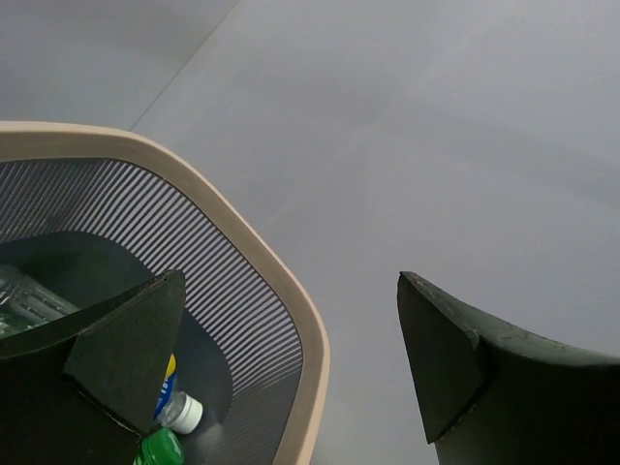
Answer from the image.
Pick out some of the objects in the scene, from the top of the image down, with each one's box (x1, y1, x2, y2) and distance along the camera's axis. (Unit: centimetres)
beige plastic basket: [0, 122, 329, 465]; 32.4 cm
bottle with white cap: [154, 355, 203, 434]; 31.7 cm
clear plastic bottle: [157, 389, 203, 434]; 31.8 cm

